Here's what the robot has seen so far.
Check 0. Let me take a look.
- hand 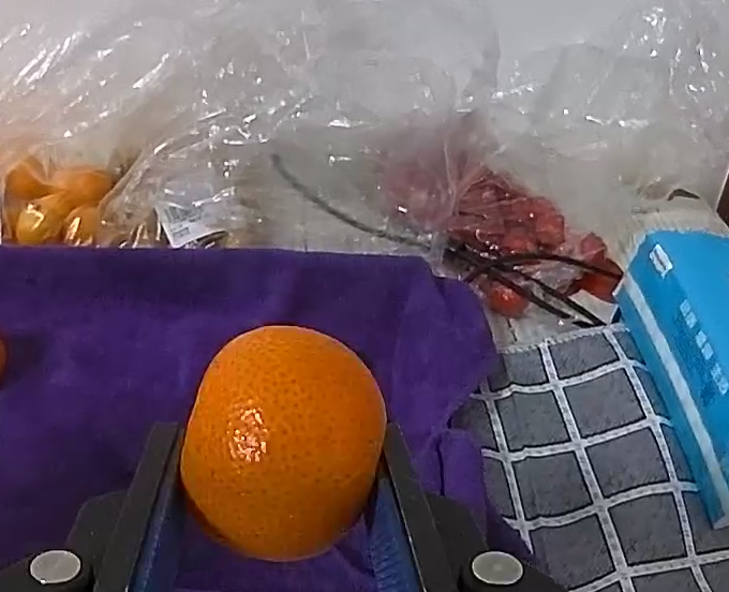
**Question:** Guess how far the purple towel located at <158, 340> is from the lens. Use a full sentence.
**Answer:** The depth of the purple towel located at <158, 340> is 35.5 cm.

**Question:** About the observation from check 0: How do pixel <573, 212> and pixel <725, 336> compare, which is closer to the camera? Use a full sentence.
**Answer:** Between pixel <573, 212> and pixel <725, 336>, the one closer to the camera is pixel <725, 336>.

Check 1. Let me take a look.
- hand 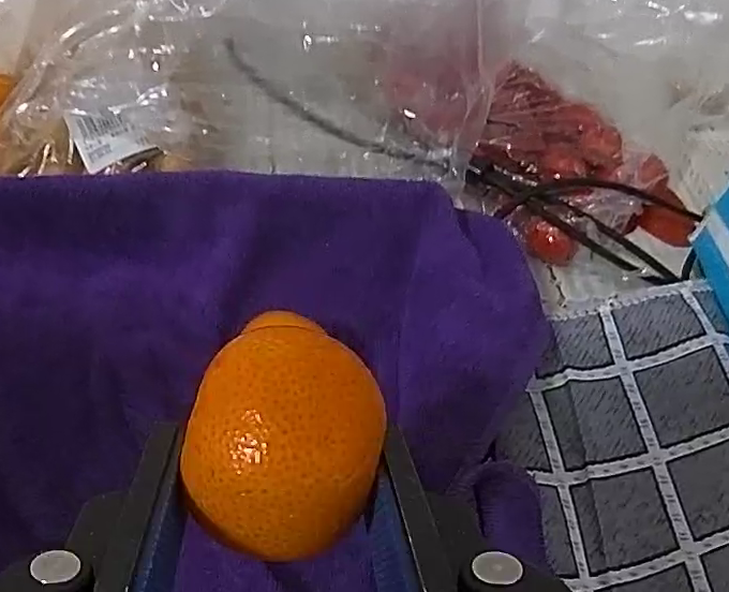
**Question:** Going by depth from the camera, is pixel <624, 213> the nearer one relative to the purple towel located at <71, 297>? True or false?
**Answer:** false

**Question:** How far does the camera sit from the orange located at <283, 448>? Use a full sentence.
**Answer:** From the lens, the orange located at <283, 448> is about 9.5 cm away.

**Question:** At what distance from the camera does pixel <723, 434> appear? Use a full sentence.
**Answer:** The depth of pixel <723, 434> is 21.9 cm.

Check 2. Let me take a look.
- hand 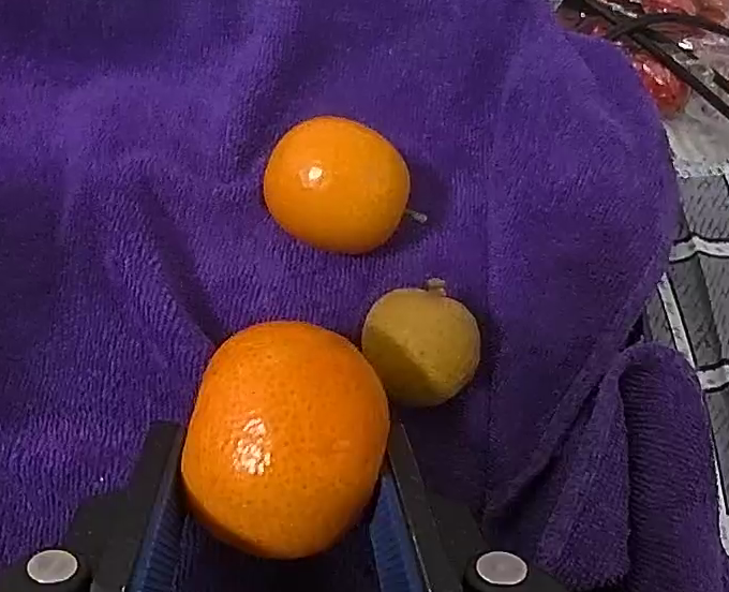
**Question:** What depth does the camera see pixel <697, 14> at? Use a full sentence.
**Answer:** From the viewpoint of this photo, pixel <697, 14> is 21.2 cm away.

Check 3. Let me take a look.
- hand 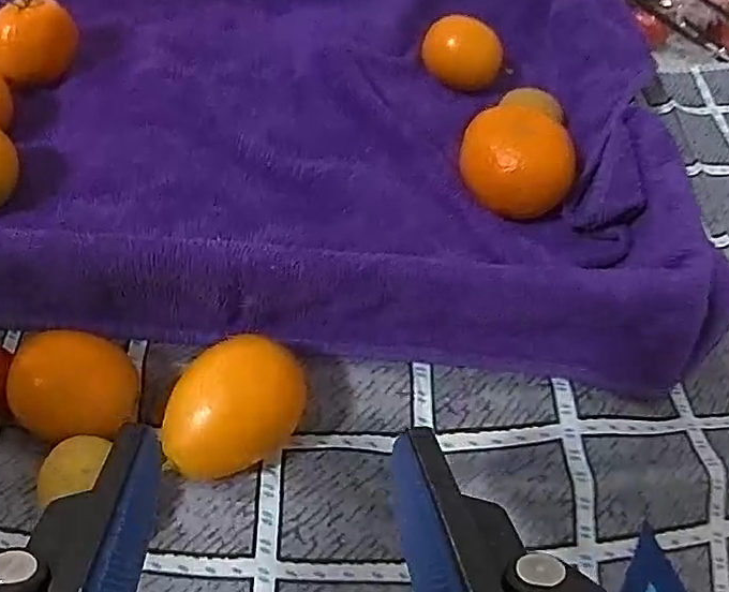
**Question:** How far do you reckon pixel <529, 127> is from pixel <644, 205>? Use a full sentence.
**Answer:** The real-world distance between pixel <529, 127> and pixel <644, 205> is approximately 4.7 cm.

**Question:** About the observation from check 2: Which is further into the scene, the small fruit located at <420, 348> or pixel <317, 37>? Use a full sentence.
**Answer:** Between the small fruit located at <420, 348> and pixel <317, 37>, the greater distance from the camera belongs to pixel <317, 37>.

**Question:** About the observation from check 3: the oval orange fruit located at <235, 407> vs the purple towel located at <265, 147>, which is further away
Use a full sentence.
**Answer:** Checking the oval orange fruit located at <235, 407> against the purple towel located at <265, 147>, the farther from the camera turns out to be the purple towel.

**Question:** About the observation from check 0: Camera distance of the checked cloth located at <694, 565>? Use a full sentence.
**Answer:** The checked cloth located at <694, 565> sits 26.5 cm from the camera.

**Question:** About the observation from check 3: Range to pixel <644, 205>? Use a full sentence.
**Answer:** Relative to the camera, pixel <644, 205> sits at a depth of 20.6 cm.

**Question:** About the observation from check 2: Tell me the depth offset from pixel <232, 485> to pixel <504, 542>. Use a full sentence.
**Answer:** Relative to pixel <232, 485>, pixel <504, 542> is further back by 2.8 cm.

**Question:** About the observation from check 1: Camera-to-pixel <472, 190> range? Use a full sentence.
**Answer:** The z-distance from the camera to pixel <472, 190> is 28.2 cm.

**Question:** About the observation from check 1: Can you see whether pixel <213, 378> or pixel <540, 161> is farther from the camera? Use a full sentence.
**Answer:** Looking at pixel <213, 378> and pixel <540, 161>, the one further back is pixel <540, 161>.

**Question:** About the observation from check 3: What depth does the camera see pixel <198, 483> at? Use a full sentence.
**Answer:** Relative to the camera, pixel <198, 483> sits at a depth of 16.7 cm.

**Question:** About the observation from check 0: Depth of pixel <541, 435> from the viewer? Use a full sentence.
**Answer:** Pixel <541, 435> lies at roughly 32.6 cm from the camera.

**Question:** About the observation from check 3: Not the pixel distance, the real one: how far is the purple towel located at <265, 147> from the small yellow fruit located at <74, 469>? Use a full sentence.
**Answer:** distance from the purple towel located at <265, 147> to the small yellow fruit located at <74, 469> is roughly 13.7 cm

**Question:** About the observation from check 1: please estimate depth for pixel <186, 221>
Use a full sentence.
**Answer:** The z-distance from the camera to pixel <186, 221> is 24.8 cm.

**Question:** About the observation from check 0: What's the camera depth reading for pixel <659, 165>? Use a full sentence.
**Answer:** From the lens, pixel <659, 165> is about 45.0 cm away.

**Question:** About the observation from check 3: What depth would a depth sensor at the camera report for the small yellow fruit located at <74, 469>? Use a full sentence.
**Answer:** The distance between the lens and the small yellow fruit located at <74, 469> is 14.6 cm.

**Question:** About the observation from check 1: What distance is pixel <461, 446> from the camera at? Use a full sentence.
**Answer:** Relative to the camera, pixel <461, 446> sits at a depth of 19.3 cm.

